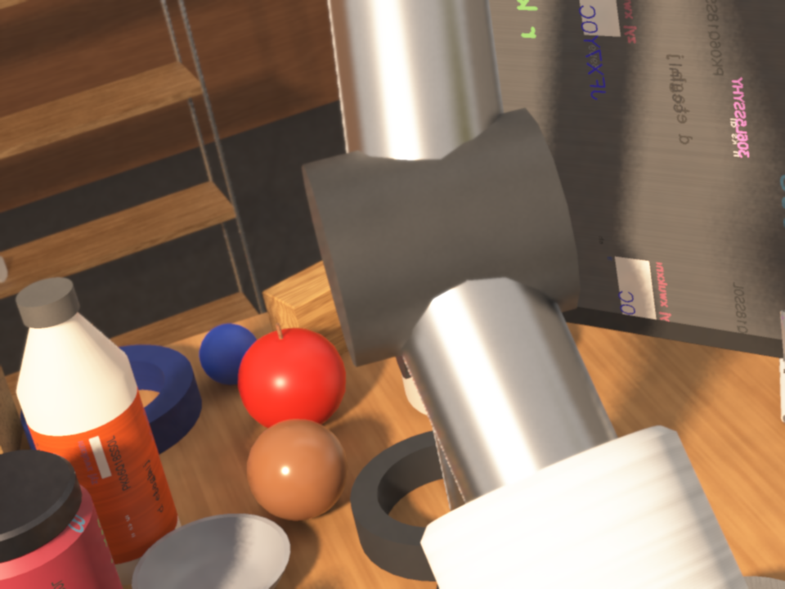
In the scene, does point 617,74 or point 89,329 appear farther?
point 89,329

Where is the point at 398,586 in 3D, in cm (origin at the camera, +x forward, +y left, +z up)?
(83.3, -0.3, -15.3)

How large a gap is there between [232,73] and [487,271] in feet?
11.362

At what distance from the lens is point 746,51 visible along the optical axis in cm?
68.7

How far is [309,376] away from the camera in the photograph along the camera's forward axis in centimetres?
94.3

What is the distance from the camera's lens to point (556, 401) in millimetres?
399

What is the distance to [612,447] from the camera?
0.385 meters

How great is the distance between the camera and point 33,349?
824 mm

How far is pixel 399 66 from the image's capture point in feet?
1.348

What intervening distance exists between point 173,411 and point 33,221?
2754 mm

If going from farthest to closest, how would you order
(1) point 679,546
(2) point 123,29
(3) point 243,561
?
(2) point 123,29, (3) point 243,561, (1) point 679,546

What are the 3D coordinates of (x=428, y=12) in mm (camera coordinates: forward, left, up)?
(412, -9, 73)

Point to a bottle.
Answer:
(93, 420)

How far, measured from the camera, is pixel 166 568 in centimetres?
86.6

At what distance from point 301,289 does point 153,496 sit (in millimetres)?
213

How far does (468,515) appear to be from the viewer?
386 mm

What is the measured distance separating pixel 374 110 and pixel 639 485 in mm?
118

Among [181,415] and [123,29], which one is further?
[123,29]
